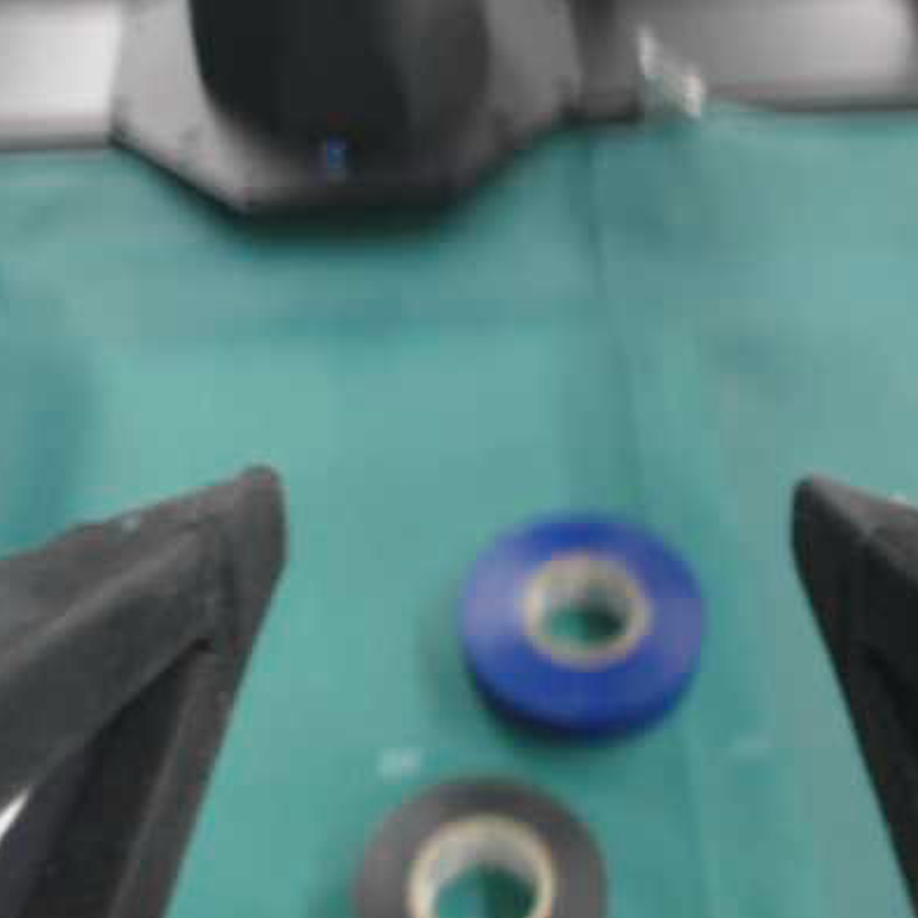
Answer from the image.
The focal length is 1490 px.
1. In the real world, how wide is the tape at (589, 566)? Tell me briefly.
Approximately 0.07 metres.
